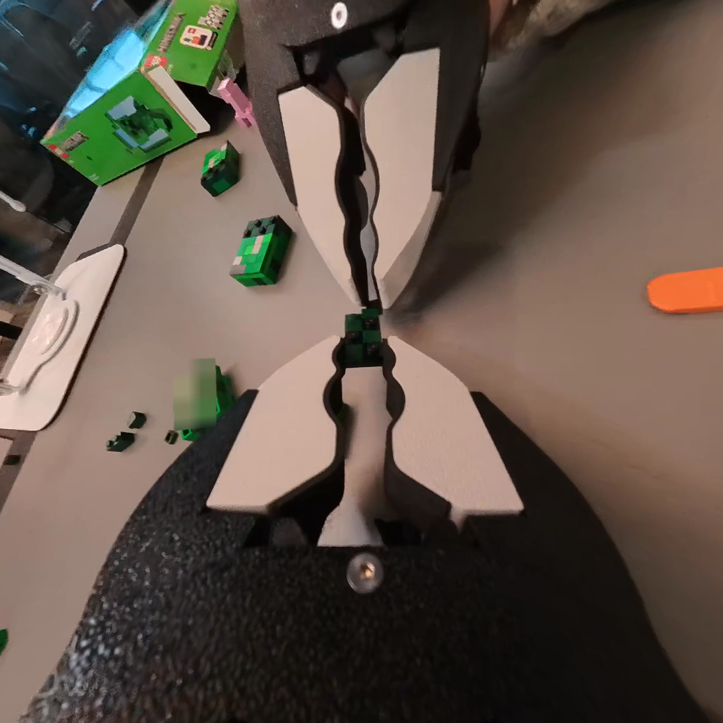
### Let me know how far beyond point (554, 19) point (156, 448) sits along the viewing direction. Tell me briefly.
The depth of point (156, 448) exceeds that of point (554, 19) by 5.7 centimeters.

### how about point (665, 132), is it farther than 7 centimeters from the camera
yes

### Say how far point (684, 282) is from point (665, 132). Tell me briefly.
The real-world distance between point (684, 282) and point (665, 132) is approximately 8.3 centimeters.

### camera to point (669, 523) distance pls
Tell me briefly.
Point (669, 523) has a depth from the camera of 9.7 centimeters.

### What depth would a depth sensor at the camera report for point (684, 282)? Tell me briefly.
The depth of point (684, 282) is 11.2 centimeters.

